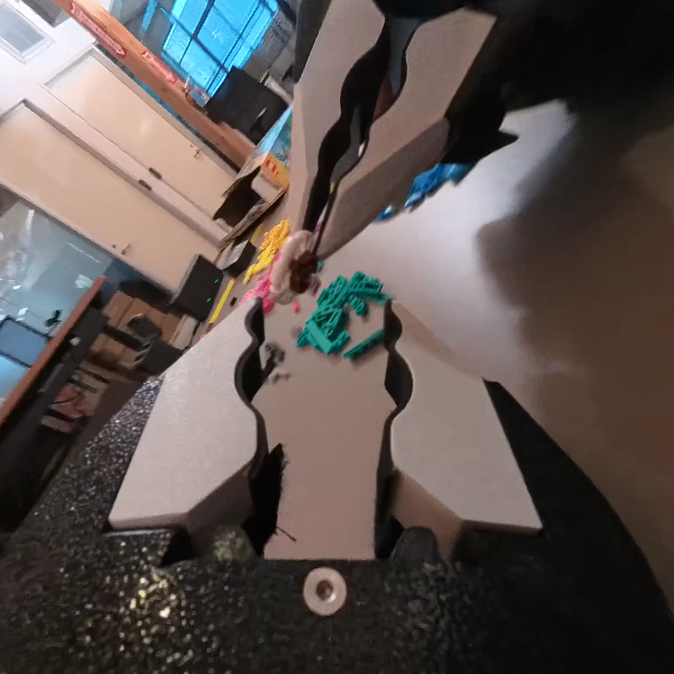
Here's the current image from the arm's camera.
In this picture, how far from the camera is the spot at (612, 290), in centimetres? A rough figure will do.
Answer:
15 cm.
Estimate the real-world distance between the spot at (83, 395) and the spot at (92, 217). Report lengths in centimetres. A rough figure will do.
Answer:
190 cm.
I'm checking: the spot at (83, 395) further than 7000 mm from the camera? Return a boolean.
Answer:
False
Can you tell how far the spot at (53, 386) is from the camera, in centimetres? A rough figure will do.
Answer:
140 cm.
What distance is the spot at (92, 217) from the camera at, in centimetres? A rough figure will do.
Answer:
376 cm.
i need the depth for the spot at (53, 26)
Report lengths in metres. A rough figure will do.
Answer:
3.87 m.
